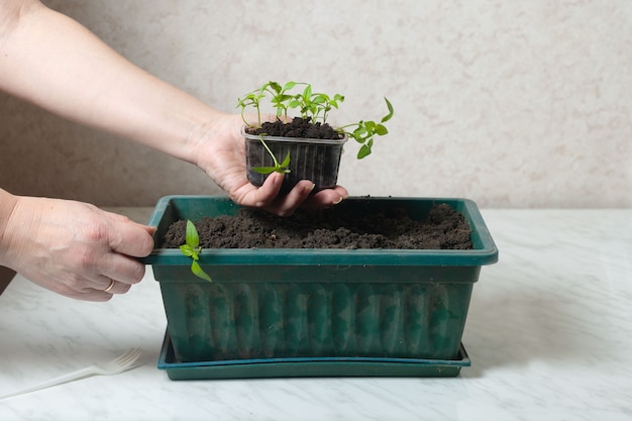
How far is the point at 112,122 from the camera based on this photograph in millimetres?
1012

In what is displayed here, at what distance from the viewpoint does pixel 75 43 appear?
1.02 m

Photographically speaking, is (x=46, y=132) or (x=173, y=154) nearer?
(x=173, y=154)

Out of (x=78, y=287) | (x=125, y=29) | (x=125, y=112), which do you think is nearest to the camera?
(x=78, y=287)

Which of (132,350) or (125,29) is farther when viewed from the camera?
(125,29)

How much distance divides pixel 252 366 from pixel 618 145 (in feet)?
3.46

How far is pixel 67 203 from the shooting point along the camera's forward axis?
2.68 feet

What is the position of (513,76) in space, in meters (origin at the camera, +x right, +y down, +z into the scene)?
(0.43, -0.29, 1.44)

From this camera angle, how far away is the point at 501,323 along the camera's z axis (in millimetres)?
1070

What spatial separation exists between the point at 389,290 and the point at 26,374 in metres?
0.51

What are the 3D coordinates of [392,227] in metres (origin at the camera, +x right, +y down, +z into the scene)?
(0.11, 0.03, 0.97)

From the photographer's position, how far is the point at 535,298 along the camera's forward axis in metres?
1.15

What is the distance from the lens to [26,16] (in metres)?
1.02

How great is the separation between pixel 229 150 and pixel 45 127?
2.14 feet

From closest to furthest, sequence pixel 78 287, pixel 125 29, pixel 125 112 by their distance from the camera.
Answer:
pixel 78 287 → pixel 125 112 → pixel 125 29

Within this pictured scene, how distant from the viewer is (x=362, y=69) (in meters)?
1.42

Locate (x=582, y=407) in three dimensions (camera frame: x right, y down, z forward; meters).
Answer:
(0.35, 0.26, 0.86)

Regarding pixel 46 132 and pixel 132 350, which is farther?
pixel 46 132

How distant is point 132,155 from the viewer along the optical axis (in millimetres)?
1494

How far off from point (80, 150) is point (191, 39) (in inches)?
14.3

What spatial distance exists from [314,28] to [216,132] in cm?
47

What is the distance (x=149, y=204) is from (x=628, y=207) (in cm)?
114

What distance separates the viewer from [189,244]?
0.80 m
